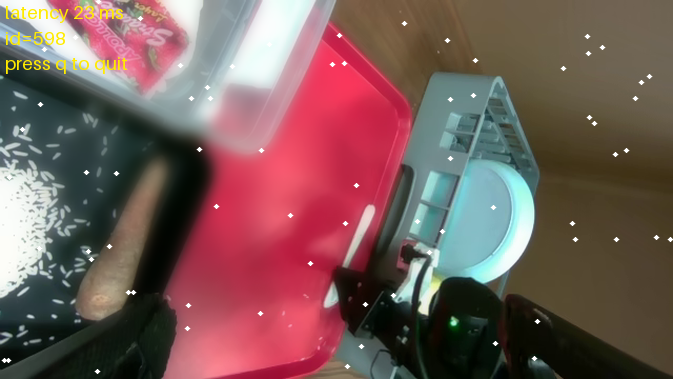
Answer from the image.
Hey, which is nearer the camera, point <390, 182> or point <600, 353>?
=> Point <600, 353> is nearer.
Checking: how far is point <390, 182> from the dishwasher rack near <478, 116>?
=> About 15.7 centimeters apart.
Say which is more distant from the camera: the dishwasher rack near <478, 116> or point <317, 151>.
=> Looks like the dishwasher rack near <478, 116>.
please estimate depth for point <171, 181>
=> It's about 27.9 centimeters away.
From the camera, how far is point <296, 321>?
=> Close to 43.7 centimeters.
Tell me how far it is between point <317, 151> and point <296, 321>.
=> Around 22.0 centimeters.
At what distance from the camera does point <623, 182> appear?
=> The depth is 84.8 centimeters.
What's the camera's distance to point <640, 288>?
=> About 78.3 centimeters from the camera.
